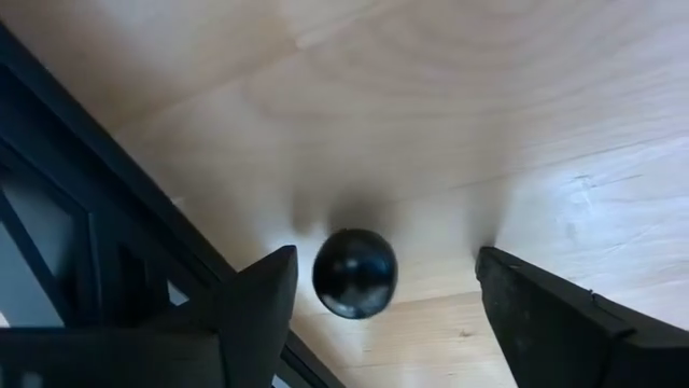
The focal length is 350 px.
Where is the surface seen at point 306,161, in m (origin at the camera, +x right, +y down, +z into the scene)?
(-0.011, -0.009, 0.090)

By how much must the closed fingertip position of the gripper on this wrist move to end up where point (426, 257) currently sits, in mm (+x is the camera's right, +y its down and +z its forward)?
(14, -1, -1)

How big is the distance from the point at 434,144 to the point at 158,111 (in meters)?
0.07

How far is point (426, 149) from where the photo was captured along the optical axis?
85mm

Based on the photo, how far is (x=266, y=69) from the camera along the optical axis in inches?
2.97

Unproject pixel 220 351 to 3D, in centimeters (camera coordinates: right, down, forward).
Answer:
(-2.3, 2.7, 6.2)

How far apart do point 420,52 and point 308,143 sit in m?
0.03

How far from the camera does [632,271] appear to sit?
0.10 meters

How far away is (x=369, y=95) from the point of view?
0.08m

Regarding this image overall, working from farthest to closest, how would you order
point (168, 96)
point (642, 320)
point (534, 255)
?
point (534, 255) → point (168, 96) → point (642, 320)

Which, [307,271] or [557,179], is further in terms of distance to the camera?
[307,271]

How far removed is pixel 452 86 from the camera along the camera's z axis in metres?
0.07

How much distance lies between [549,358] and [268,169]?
0.08 meters

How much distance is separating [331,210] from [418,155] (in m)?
0.03

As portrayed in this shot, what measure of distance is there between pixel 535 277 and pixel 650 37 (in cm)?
5.2

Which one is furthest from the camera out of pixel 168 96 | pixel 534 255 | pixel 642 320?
pixel 534 255

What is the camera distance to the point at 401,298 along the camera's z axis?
0.398ft

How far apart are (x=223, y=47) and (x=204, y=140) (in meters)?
0.02

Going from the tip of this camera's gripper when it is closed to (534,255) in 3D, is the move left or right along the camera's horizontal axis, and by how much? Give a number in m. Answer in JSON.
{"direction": "right", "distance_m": 0.046}

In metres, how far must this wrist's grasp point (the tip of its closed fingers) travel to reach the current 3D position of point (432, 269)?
0.02

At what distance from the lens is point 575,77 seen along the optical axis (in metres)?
0.07

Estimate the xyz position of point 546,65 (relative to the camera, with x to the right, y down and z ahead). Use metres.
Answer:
(0.040, -0.027, 0.071)

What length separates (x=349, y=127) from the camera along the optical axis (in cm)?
8.3

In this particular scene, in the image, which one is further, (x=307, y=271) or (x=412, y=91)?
(x=307, y=271)

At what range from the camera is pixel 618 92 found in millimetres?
73

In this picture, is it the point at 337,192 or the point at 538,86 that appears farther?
the point at 337,192
